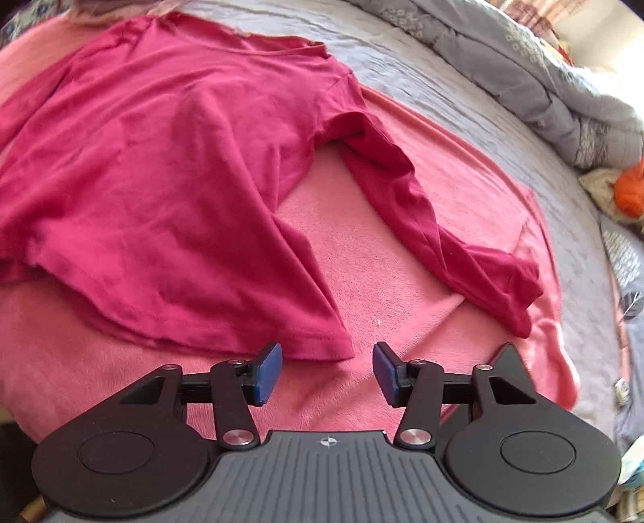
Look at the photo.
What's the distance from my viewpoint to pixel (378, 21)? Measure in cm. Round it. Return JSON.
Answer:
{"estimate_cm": 58}
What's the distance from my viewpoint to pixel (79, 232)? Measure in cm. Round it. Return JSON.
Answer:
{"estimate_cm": 17}
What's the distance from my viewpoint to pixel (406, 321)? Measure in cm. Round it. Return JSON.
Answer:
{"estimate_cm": 25}
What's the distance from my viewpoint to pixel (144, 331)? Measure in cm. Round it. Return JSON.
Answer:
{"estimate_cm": 17}
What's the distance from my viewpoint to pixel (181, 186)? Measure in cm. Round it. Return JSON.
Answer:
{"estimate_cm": 21}
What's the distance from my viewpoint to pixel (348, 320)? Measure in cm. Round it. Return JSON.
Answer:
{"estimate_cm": 23}
